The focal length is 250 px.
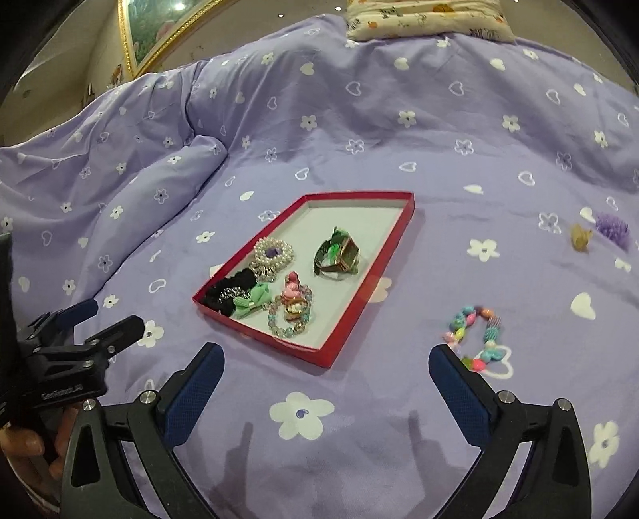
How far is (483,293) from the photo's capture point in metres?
0.207

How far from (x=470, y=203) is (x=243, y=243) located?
374 millimetres

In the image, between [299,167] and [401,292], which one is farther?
[299,167]

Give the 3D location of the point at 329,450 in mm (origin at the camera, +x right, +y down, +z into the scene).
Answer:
(3, 109, 123)

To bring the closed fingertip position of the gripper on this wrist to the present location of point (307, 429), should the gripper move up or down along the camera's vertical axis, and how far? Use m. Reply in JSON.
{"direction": "down", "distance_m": 0.064}

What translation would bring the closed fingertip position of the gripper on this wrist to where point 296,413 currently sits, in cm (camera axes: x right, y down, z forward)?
(-2.0, 5.8, 1.8)

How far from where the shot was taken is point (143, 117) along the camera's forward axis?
0.587 m

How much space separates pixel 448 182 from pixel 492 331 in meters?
0.295

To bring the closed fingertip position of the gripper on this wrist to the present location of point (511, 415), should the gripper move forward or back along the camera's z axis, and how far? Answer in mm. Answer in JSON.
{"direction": "back", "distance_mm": 78}

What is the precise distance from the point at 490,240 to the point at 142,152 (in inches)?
39.27

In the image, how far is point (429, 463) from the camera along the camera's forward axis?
10.4 centimetres

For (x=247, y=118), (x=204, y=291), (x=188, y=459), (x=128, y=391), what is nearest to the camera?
(x=188, y=459)

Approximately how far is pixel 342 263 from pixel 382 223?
120mm

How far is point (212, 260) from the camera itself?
38.8cm

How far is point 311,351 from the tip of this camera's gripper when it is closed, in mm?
55

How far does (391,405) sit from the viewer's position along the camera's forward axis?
0.480 ft

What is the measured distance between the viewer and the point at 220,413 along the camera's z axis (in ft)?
0.505

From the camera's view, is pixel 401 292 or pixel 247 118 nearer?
pixel 401 292

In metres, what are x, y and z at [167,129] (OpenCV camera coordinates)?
(-0.605, -0.559, 0.682)

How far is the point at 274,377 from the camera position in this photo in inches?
7.45

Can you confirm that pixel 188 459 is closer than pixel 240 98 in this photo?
Yes

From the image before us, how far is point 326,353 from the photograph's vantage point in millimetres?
184

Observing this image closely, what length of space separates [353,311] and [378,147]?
0.429 metres

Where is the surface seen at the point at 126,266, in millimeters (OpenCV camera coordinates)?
(-488, -19, 460)

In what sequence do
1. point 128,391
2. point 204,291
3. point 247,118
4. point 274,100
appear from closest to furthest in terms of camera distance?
point 128,391 < point 204,291 < point 274,100 < point 247,118

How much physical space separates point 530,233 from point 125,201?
87.7 centimetres

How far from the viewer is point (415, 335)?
0.197 meters
